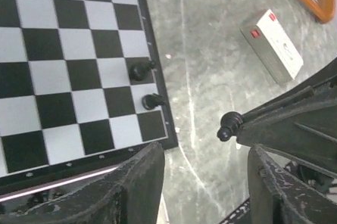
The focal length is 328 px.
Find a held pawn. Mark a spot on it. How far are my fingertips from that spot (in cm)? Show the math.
Where the fingertips would meet: at (204, 146), depth ≈ 14.9 cm
Held pawn: at (226, 127), depth ≈ 19.9 cm
Ahead = object depth − fingertip depth = 19.9 − 14.9 = 5.0 cm
Right of the fingertips ≈ 1.1 cm
Down from the fingertips ≈ -0.6 cm
Straight-line distance = √(ahead² + right² + down²) = √(5.0² + 1.1² + (-0.6)²) = 5.2 cm
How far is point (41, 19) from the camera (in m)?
0.308
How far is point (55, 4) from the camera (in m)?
0.319
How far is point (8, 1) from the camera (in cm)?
29.1
